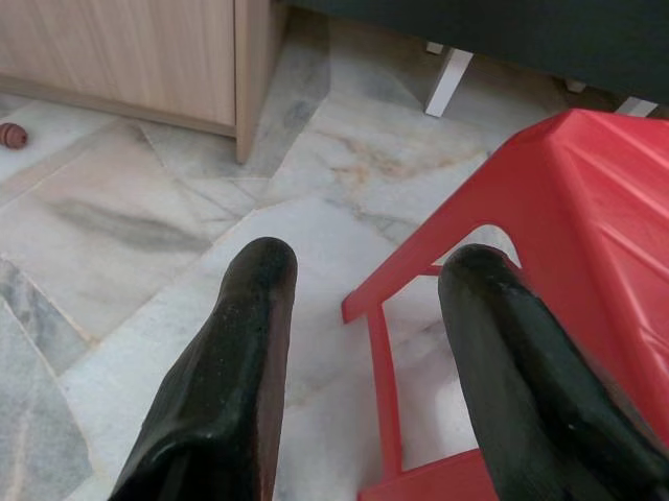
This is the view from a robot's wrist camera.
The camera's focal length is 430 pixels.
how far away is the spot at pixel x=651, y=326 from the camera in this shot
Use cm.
22.8 cm
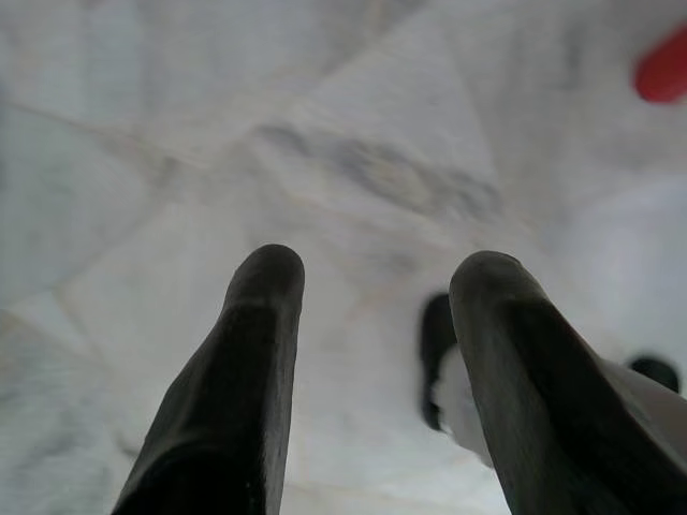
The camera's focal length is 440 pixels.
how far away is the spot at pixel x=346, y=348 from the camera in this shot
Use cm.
65.0 cm
